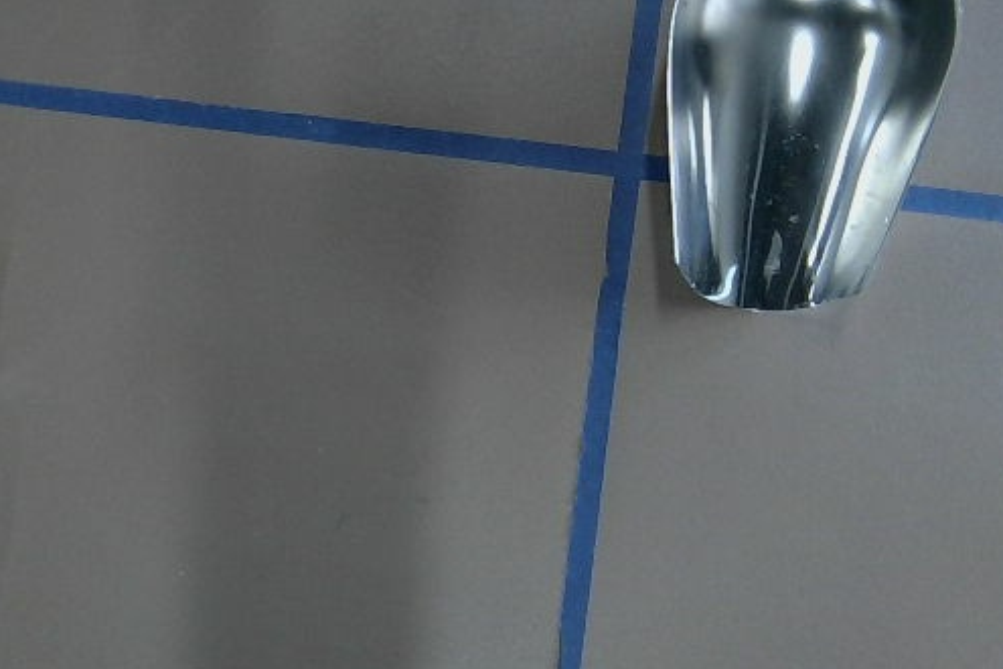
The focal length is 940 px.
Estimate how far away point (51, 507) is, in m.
0.371
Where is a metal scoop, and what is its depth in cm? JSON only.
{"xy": [815, 15], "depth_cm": 33.4}
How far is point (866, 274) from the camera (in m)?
0.341
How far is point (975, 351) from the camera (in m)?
0.357
